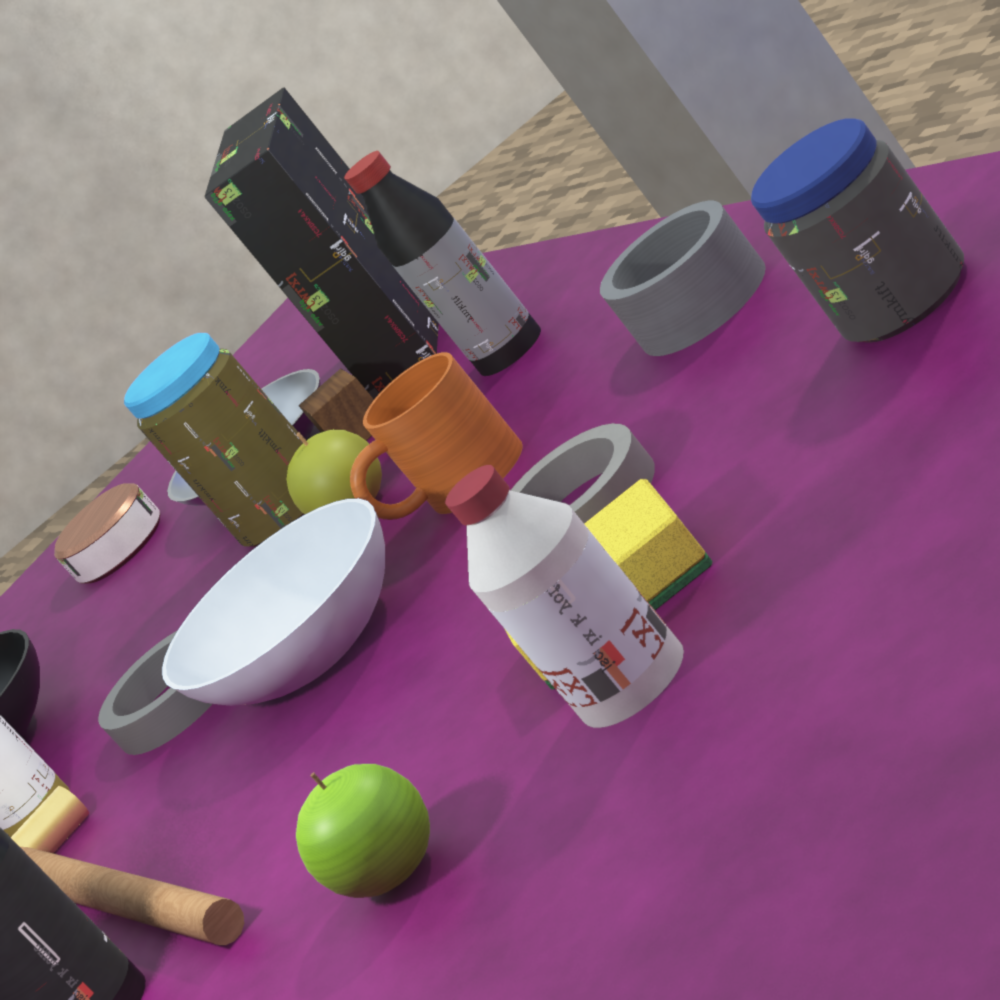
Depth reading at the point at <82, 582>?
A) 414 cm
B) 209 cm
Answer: B) 209 cm
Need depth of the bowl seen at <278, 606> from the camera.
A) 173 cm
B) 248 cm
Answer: A) 173 cm
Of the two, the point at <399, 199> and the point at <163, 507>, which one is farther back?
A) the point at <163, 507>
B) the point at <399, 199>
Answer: A) the point at <163, 507>
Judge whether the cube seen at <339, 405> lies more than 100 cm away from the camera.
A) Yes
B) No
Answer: A) Yes
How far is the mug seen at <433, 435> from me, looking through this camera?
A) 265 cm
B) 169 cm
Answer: B) 169 cm
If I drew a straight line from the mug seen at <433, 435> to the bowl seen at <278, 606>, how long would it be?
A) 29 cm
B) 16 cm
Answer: B) 16 cm
